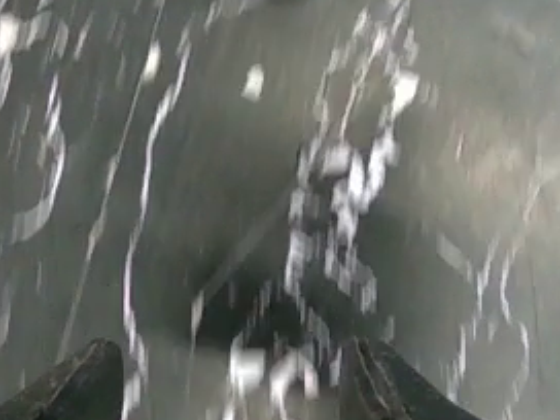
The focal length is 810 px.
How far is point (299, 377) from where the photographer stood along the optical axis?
209mm

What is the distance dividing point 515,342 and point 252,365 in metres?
0.067

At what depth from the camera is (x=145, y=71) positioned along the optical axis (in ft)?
0.682

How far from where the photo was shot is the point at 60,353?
8.50 inches

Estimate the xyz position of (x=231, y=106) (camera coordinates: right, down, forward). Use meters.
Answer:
(-0.012, -0.026, 0.206)

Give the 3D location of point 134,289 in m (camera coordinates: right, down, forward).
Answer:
(-0.038, 0.021, 0.212)

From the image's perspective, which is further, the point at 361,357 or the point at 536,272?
the point at 536,272

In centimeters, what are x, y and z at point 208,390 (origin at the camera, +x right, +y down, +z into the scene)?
(-1.9, 4.8, 21.2)

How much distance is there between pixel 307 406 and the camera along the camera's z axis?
8.23 inches

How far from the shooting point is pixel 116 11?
0.208 m

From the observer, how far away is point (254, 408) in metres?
0.211

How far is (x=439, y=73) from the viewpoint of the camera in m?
0.200

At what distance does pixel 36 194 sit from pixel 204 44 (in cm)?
5.9

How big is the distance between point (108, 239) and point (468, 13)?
0.107 m

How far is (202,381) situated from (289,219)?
4.9 cm

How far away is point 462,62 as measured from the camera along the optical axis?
19.9 centimetres

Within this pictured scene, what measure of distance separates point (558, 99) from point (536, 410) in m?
0.077

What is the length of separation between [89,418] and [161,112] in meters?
0.108

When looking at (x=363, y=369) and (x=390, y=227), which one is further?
(x=390, y=227)

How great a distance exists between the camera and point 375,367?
0.401 ft
